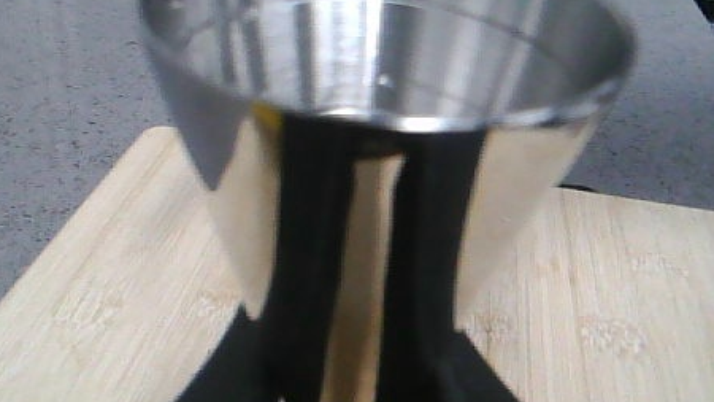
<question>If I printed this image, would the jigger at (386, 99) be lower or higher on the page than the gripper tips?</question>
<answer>higher</answer>
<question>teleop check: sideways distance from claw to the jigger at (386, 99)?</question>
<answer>right by 0.5 cm</answer>
